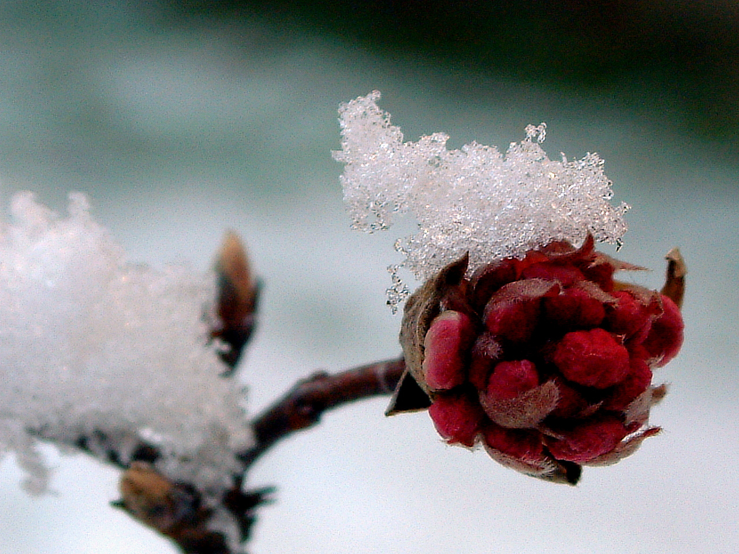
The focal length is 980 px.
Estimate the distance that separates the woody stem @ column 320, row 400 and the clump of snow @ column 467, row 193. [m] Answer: My estimate is 0.015 m.
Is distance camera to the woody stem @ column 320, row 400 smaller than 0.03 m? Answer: nope
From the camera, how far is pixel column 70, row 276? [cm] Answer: About 5.1 cm from the camera.
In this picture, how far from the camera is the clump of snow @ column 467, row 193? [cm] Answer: Somewhere near 4.1 cm.
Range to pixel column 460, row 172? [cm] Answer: It's roughly 4.1 cm from the lens.
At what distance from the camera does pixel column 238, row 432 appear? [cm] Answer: It's 5.5 cm away.
